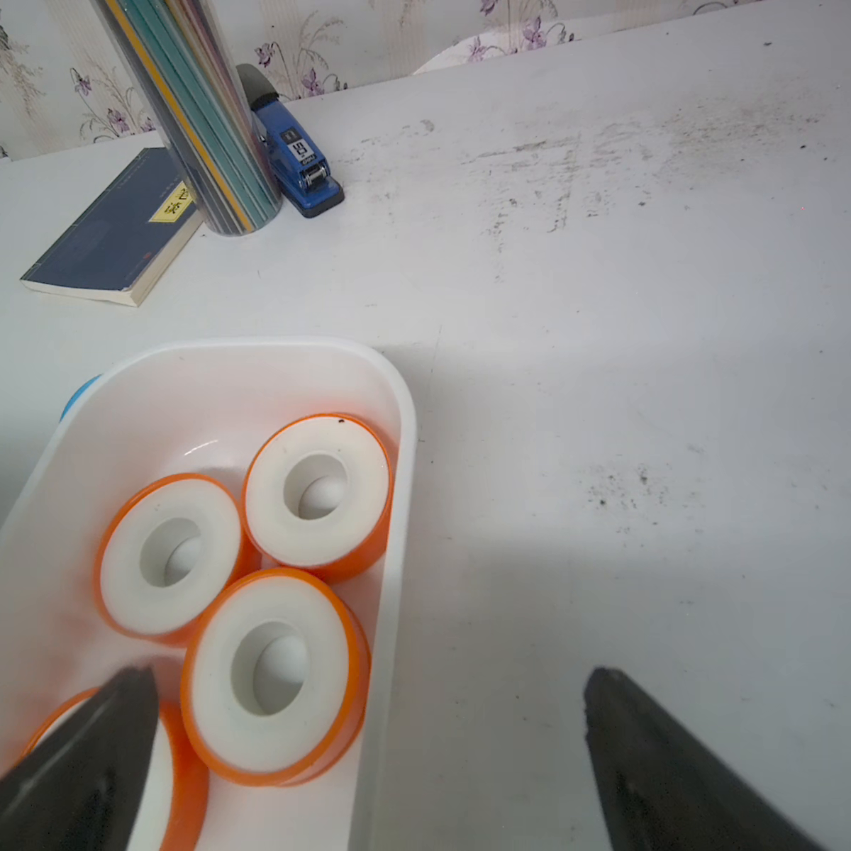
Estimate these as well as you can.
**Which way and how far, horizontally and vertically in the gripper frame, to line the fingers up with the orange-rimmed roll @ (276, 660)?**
You'd move 1.4 in to the left and 3.3 in down.

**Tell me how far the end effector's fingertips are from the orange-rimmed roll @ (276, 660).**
Around 4.7 in, I'd say.

